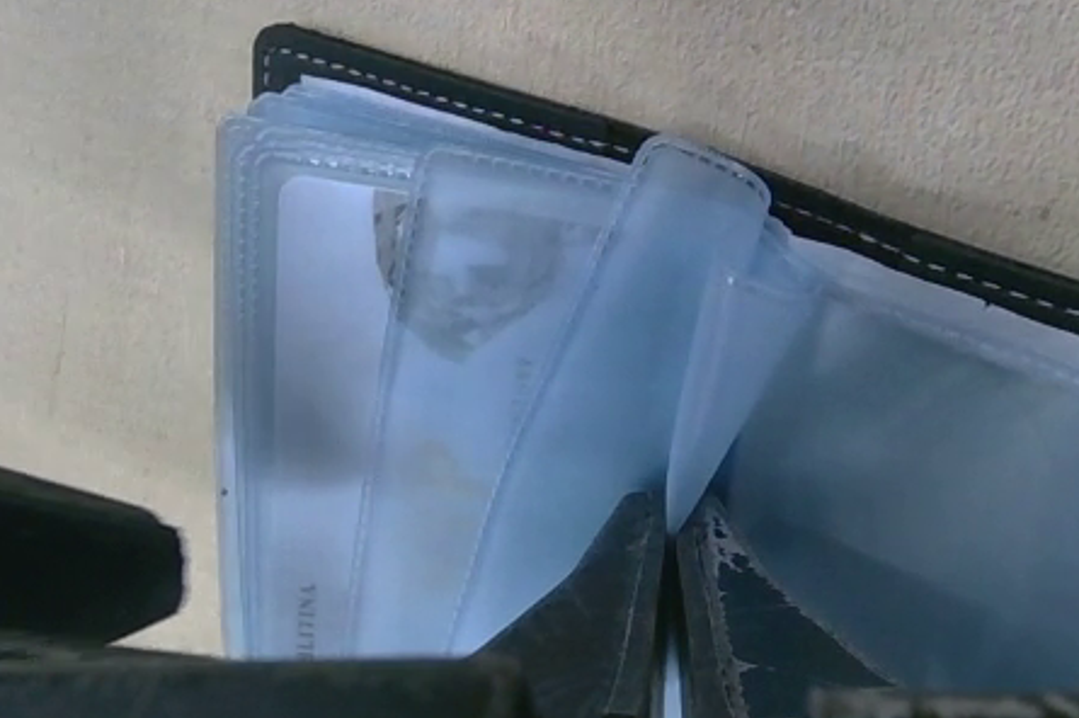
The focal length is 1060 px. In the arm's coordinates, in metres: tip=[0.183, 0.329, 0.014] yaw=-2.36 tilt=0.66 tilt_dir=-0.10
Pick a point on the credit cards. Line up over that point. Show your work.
Credit cards: pixel (306, 445)
Going straight down, the gripper lands at: (695, 502)
Gap right in the picture ≈ -0.052 m
Gap up in the picture ≈ 0.009 m
Picture right, in the arm's axes = (cos(yaw), sin(yaw)) = (cos(-2.36), sin(-2.36)) = (-0.710, -0.704)
Picture up, in the arm's axes = (-sin(yaw), cos(yaw)) = (0.704, -0.710)
Move = gap right × picture right + gap up × picture up = -0.052 × (-0.710, -0.704) + 0.009 × (0.704, -0.710) = (0.043, 0.030) m
New position = tip + move = (0.183, 0.329) + (0.043, 0.030) = (0.226, 0.359) m
Length of the move = √(0.043² + 0.030²) = 0.052 m
Lined up to begin with (within 0.02 m)? 0.052 ≥ 0.02, so no
